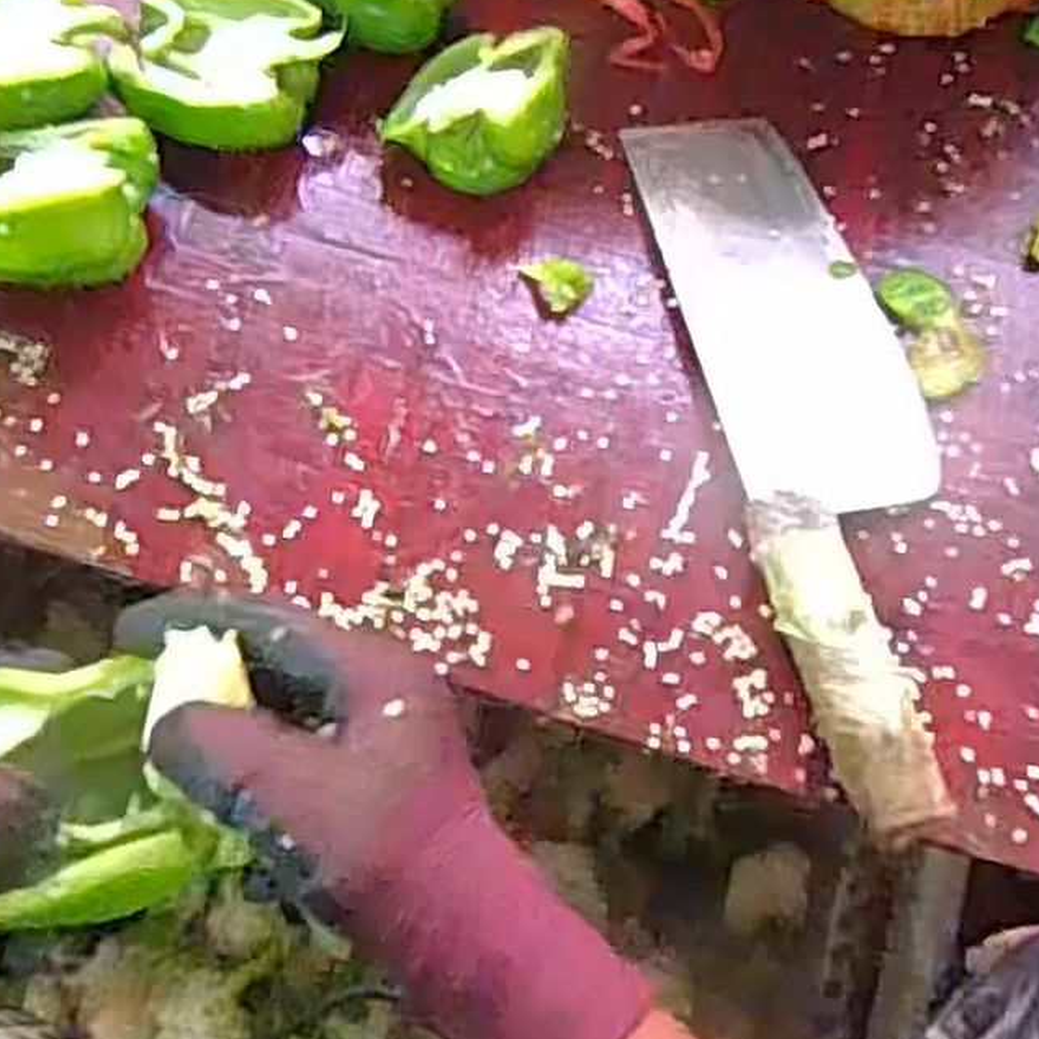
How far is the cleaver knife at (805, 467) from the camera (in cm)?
50.3
